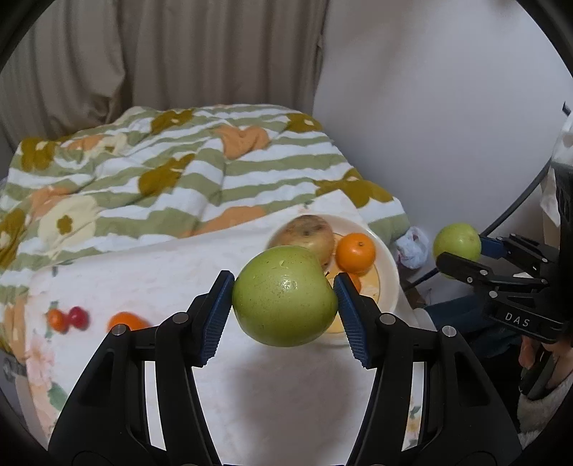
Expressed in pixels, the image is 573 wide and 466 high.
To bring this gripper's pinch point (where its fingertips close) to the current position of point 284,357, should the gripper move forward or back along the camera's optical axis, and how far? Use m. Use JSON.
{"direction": "forward", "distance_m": 0.095}

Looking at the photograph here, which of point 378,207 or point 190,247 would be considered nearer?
point 190,247

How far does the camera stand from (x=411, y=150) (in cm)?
69.7

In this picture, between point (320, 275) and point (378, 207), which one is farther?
point (378, 207)

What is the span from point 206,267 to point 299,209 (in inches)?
7.57

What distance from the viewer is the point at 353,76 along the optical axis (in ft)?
2.792

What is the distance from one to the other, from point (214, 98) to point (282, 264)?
1336 millimetres

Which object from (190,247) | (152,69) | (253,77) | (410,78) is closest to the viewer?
(190,247)

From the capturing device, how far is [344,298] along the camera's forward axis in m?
0.095

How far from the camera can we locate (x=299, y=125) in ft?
3.200

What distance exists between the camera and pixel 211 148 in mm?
697

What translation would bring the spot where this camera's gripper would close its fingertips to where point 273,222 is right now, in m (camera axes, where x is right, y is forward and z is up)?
(-0.019, 0.246, 0.029)

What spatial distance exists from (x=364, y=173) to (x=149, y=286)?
0.976m

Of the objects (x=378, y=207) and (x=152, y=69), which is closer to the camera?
(x=378, y=207)

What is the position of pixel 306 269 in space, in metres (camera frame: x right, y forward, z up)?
(0.010, 0.105, -0.024)

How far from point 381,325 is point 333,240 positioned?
20.9 centimetres

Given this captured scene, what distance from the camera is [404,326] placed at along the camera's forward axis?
68 mm

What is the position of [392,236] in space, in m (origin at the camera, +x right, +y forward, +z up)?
(0.298, 0.560, -0.049)

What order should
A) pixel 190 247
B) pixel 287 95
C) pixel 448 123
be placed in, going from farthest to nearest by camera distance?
1. pixel 287 95
2. pixel 448 123
3. pixel 190 247

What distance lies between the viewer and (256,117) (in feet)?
3.235

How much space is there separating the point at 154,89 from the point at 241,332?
130.6 cm

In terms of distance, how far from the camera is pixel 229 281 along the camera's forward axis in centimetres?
10.7

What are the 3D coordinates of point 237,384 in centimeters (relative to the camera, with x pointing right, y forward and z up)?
(-5.4, 19.5, -18.9)

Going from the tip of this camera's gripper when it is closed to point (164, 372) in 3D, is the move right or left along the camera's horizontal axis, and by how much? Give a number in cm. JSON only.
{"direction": "left", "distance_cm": 3.6}

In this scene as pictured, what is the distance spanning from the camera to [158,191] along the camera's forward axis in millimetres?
587

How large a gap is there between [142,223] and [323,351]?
1.698 ft

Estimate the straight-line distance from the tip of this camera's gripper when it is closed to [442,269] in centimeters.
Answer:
13.6
